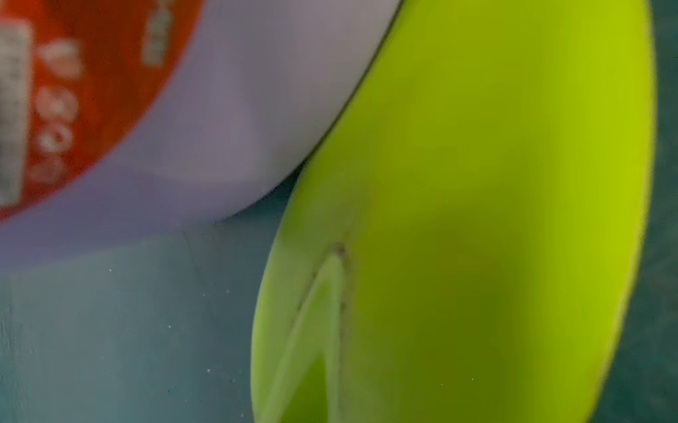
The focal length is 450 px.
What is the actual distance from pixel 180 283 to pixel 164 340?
23mm

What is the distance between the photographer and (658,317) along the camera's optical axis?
6.4 centimetres

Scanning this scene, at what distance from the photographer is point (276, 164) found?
0.286 feet

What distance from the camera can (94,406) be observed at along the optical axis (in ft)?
0.582

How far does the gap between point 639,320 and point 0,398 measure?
0.344 m

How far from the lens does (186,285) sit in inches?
5.07

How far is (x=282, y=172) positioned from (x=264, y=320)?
32mm

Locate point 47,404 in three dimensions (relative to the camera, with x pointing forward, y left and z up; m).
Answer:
(0.212, 0.153, -0.094)

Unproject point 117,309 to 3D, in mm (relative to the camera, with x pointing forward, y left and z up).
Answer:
(157, 83, -34)

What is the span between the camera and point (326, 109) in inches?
3.34

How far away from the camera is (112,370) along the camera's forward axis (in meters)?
0.164

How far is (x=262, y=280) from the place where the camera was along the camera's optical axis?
102 mm

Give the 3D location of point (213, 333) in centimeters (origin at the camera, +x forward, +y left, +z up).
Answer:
(12.3, 3.6, -3.3)

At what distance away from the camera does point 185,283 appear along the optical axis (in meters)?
0.129

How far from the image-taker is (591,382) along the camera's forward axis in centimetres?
6.7
